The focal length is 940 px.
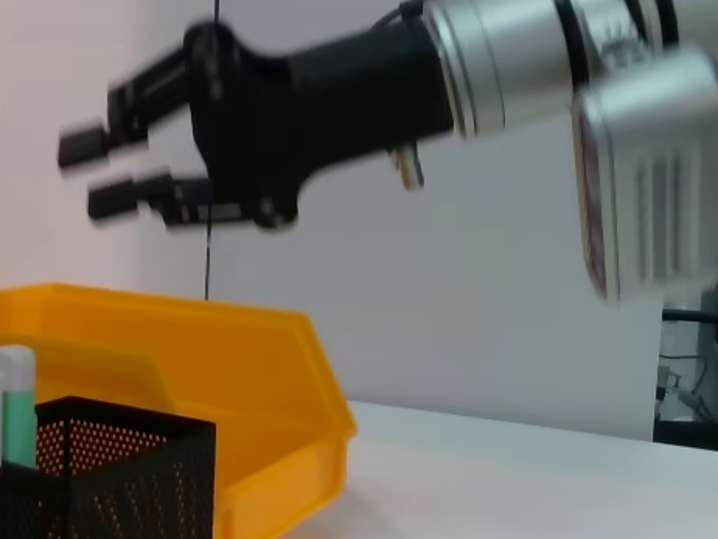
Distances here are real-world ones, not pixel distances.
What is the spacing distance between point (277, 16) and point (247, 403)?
402mm

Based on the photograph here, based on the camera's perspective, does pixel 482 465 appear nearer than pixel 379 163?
Yes

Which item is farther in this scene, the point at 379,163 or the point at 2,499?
the point at 379,163

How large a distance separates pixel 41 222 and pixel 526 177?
0.367m

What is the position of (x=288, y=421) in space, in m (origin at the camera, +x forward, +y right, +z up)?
(0.518, -0.038, -0.083)

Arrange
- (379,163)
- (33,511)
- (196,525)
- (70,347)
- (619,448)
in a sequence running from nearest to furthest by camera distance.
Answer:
(33,511)
(196,525)
(70,347)
(619,448)
(379,163)

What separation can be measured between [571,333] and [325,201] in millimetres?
235

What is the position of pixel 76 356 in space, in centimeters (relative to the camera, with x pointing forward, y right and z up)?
(41.4, -12.0, -3.7)

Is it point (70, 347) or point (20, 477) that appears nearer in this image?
point (20, 477)

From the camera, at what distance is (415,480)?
2.017ft

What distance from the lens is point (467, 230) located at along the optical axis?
2.548ft

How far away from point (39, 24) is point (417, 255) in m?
0.337

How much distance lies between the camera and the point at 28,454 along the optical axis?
29.7 centimetres

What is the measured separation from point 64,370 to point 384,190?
419 mm

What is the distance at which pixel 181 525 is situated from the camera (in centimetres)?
32.8

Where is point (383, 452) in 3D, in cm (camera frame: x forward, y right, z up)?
(67.2, 1.7, -13.0)

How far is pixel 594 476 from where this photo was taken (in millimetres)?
638

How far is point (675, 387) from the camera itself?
2.366m

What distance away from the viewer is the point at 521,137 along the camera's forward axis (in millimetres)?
753

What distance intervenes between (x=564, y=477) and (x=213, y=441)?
356mm

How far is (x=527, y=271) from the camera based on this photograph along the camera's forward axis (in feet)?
2.510

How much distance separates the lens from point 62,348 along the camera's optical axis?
1.362 feet

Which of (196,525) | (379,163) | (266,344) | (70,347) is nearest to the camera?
(196,525)
